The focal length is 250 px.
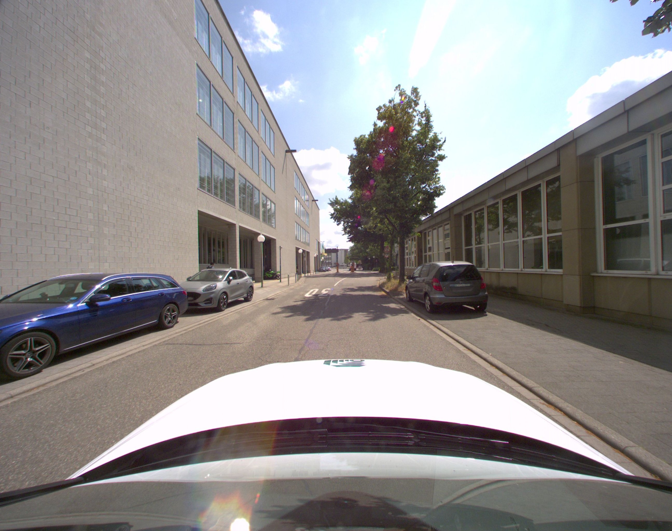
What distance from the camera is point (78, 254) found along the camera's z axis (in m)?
7.77

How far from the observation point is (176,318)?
6.73m

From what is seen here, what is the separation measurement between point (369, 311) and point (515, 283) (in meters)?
6.13

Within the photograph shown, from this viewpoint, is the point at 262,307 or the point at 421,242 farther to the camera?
the point at 421,242

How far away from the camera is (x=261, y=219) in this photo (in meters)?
24.6

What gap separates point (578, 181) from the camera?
22.2 ft

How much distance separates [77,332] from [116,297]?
3.13 feet

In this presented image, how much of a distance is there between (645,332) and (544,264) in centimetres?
388

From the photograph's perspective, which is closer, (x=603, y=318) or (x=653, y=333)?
(x=653, y=333)

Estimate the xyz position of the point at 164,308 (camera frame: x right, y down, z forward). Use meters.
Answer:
(-4.51, 1.12, 6.44)

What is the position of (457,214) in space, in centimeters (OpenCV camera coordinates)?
(666, -281, 1436)

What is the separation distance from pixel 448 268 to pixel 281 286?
1429cm

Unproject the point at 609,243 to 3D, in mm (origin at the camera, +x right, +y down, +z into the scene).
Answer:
(7255, -557, 6774)

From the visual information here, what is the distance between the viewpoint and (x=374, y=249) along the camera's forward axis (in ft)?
212

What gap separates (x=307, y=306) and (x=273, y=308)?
50.6 inches

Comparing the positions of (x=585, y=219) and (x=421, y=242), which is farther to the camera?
(x=421, y=242)

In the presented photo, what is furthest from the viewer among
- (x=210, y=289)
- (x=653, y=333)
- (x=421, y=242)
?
(x=421, y=242)

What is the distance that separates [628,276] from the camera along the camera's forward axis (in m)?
5.86

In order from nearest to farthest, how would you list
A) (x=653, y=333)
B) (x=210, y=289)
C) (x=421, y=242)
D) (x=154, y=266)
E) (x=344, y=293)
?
(x=653, y=333), (x=210, y=289), (x=154, y=266), (x=344, y=293), (x=421, y=242)

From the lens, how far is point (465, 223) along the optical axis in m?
14.4

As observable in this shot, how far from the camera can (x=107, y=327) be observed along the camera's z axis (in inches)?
191

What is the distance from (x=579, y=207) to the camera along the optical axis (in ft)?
22.1

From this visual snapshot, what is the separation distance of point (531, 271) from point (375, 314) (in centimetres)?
614
